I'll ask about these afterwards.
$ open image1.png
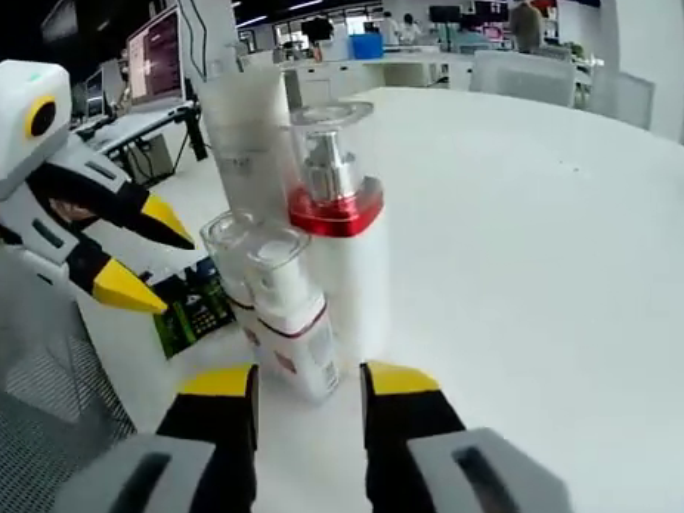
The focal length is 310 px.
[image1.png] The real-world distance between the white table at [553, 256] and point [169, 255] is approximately 0.43 m.
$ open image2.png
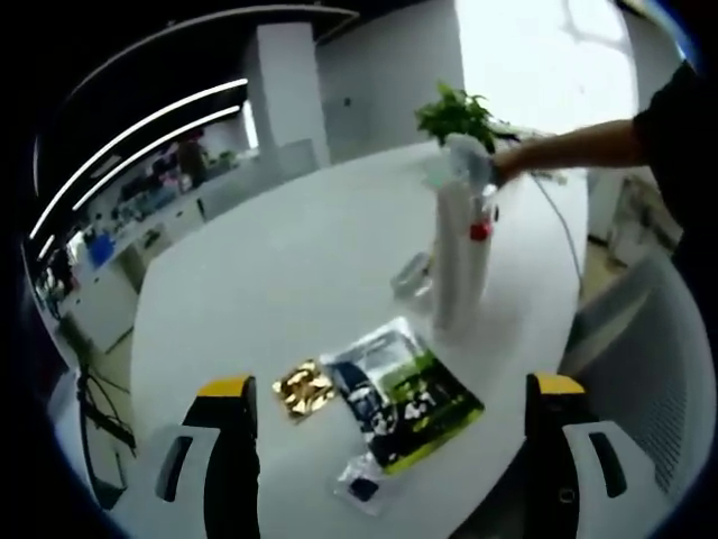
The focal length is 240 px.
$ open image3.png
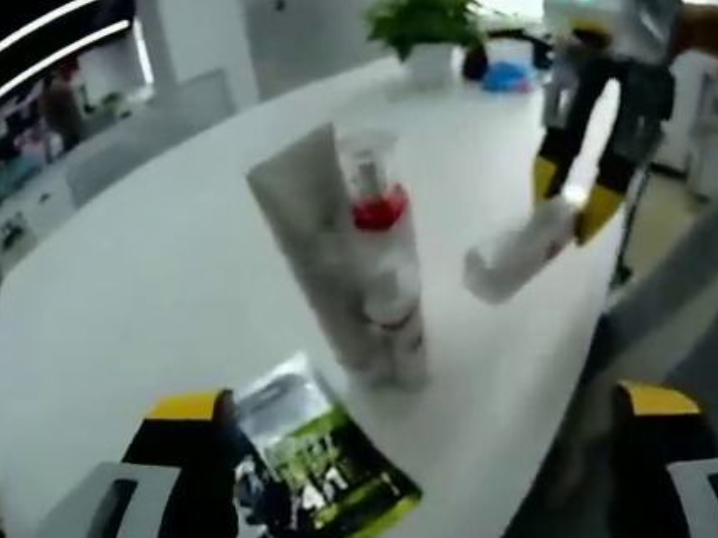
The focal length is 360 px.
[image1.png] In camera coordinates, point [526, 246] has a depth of 0.28 m.
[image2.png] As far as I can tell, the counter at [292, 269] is 0.43 m from the camera.
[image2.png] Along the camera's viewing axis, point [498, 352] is 0.25 m out.
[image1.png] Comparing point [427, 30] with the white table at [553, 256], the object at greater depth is point [427, 30].
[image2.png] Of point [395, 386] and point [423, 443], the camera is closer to point [423, 443].
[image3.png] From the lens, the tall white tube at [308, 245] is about 0.18 m away.
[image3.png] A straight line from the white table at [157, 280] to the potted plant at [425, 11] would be 0.91 m long.
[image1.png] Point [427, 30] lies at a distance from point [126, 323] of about 5.47 m.
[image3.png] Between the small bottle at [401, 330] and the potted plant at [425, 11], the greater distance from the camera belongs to the potted plant.
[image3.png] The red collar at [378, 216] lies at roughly 0.21 m from the camera.
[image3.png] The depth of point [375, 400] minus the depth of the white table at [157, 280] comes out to -0.18 m.
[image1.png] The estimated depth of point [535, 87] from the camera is 0.84 m.
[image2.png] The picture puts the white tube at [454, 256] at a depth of 0.19 m.
